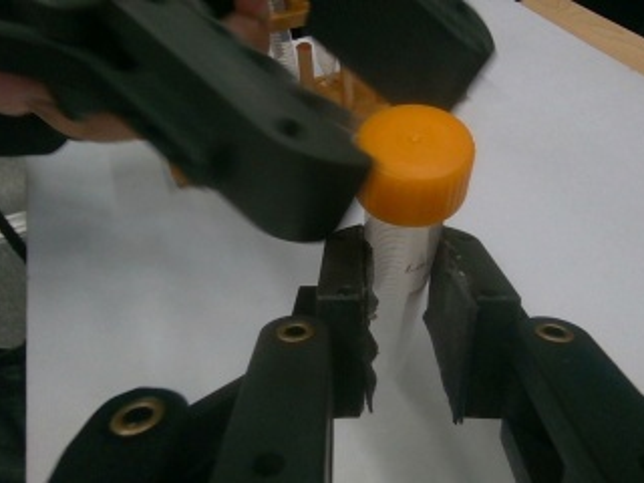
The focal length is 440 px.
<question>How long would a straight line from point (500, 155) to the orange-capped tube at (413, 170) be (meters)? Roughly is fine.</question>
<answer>0.28m</answer>
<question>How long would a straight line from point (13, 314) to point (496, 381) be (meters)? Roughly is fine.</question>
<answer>1.25m</answer>
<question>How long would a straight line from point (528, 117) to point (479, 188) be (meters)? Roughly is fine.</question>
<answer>0.10m</answer>
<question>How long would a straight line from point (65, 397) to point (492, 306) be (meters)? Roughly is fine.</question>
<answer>0.23m</answer>
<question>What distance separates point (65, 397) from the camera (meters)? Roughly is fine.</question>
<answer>0.22m</answer>
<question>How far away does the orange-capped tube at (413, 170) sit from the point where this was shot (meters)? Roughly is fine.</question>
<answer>0.06m</answer>
